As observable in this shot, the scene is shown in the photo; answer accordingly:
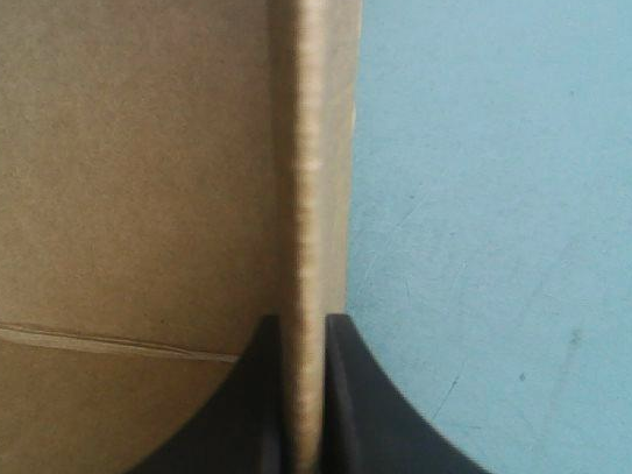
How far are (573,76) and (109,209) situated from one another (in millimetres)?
299

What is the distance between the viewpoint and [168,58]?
155mm

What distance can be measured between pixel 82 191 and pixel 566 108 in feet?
0.960

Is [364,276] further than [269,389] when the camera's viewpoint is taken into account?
Yes

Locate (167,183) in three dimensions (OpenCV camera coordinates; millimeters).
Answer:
(-43, -16, 165)

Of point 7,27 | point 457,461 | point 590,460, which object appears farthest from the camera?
point 590,460

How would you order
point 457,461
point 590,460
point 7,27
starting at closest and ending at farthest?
point 457,461 → point 7,27 → point 590,460

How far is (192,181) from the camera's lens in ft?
0.541

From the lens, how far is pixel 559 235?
33.9cm

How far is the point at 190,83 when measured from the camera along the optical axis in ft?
0.513

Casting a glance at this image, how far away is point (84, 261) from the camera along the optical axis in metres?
0.173

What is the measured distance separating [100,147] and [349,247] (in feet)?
0.631

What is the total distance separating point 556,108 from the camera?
0.349 m

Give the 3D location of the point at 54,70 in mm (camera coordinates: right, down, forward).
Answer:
(-72, -46, 156)

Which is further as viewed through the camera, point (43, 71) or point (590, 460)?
point (590, 460)

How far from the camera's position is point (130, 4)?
0.150 m

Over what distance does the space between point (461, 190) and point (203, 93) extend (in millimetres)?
217

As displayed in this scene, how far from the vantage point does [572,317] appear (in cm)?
33.3

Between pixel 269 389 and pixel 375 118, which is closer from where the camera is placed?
pixel 269 389

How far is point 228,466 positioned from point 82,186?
12.0cm

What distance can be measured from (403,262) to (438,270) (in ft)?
0.066

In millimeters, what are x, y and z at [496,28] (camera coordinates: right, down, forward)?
(111, -129, 355)

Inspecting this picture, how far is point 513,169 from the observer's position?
0.342 metres
